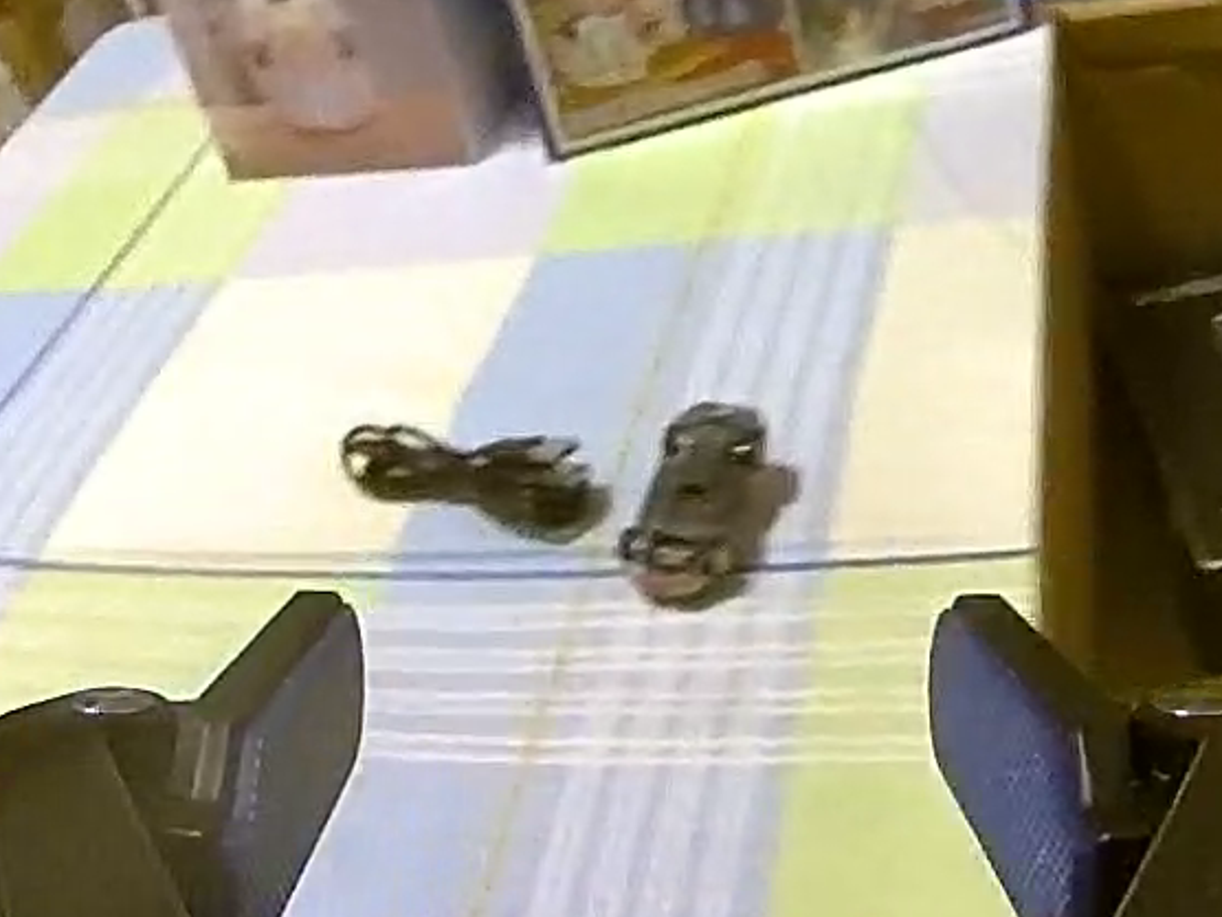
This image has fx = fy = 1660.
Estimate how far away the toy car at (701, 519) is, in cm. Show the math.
Physical size ≈ 6.6 cm
Edges: (667, 605), (747, 409)
Size in pixels = sqrt((747 - 667)^2 + (605 - 409)^2) = 212 px
Distance = focal length * physical size / size in pixels = 1660 * 6.6 / 212 = 51.7 cm
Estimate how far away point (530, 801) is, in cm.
43.0
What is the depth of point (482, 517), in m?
0.535
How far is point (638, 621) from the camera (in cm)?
48.0
